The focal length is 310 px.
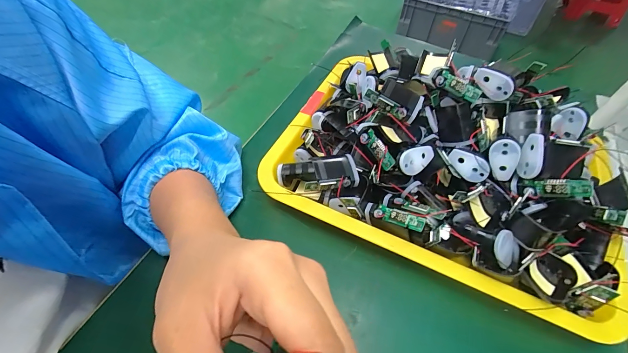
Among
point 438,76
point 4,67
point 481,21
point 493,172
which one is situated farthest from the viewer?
point 481,21

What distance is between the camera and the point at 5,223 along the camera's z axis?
174 mm

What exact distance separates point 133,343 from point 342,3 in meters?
2.590

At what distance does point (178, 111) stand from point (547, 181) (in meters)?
0.316

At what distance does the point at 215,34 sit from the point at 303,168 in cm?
189.6

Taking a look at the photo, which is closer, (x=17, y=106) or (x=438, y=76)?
(x=17, y=106)

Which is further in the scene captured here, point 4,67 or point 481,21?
point 481,21

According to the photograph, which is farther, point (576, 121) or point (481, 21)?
point (481, 21)

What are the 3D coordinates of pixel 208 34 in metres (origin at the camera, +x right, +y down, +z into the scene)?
(-0.638, -0.862, 1.885)

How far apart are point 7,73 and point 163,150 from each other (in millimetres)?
113

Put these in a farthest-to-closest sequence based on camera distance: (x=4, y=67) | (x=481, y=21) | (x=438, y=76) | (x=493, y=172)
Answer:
(x=481, y=21)
(x=438, y=76)
(x=493, y=172)
(x=4, y=67)

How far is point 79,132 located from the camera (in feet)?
0.694

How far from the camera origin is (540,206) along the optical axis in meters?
0.253

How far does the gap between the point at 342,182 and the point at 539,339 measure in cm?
20.1

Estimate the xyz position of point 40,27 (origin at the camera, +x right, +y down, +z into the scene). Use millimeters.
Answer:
(-157, -86, 180)

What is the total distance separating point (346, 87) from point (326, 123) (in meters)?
0.063

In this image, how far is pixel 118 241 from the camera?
0.279m

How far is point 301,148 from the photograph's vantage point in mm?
327

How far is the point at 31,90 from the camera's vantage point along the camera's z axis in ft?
0.597

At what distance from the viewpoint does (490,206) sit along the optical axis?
0.273 metres

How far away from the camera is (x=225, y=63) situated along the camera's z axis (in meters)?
1.839

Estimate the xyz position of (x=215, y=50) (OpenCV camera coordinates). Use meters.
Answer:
(-0.586, -0.751, 1.856)

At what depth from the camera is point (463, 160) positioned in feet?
0.901
